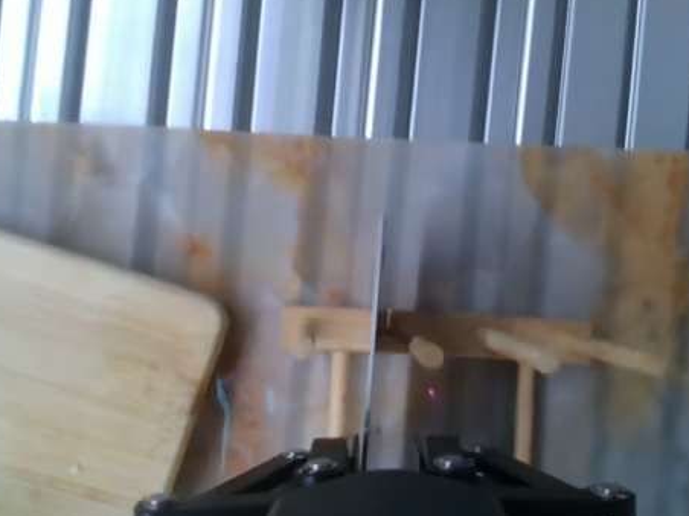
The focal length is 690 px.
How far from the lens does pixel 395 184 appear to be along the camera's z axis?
13.79 inches

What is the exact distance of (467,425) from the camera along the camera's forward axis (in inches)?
13.85

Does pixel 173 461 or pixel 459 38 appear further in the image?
pixel 459 38

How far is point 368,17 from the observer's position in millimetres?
351

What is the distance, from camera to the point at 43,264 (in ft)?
1.056

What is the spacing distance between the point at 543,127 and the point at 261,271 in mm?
165

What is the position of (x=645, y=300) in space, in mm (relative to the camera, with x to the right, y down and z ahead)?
(161, 23, 358)

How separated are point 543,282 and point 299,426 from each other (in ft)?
0.478

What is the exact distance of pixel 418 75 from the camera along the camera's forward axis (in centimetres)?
35.3

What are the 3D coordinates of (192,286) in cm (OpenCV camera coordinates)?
(-7.4, 1.4, 34.3)

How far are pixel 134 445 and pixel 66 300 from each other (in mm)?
73

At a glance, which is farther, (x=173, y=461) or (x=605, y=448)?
(x=605, y=448)

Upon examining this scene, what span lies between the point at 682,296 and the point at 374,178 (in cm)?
17.8

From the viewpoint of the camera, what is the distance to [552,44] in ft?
1.174

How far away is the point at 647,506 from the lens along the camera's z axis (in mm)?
357

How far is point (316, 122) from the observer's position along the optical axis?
0.349 meters

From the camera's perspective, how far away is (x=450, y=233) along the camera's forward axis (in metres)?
0.352

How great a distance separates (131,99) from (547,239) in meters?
0.220

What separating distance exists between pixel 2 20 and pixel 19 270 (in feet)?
0.395

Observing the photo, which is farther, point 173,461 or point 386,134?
point 386,134

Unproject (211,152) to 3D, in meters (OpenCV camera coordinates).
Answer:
(-0.065, -0.052, 0.344)
